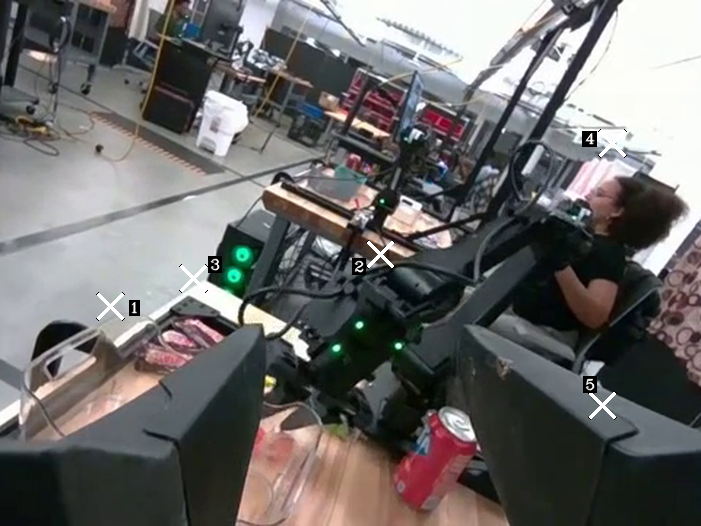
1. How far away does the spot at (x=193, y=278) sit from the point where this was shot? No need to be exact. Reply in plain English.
The spot at (x=193, y=278) lies at roughly 2.7 metres from the camera.
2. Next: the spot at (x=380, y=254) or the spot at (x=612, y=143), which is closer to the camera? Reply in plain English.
Of the spot at (x=612, y=143) and the spot at (x=380, y=254), the one nearer the lens is the spot at (x=380, y=254).
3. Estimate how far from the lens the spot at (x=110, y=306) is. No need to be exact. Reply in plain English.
The z-distance from the camera to the spot at (x=110, y=306) is 2.2 metres.
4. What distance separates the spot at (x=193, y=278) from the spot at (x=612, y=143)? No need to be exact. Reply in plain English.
The real-world distance between the spot at (x=193, y=278) and the spot at (x=612, y=143) is approximately 4.3 metres.
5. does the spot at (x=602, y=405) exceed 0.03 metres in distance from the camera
Yes.
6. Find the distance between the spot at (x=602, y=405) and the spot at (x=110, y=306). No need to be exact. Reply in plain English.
The real-world distance between the spot at (x=602, y=405) and the spot at (x=110, y=306) is approximately 2.4 metres.
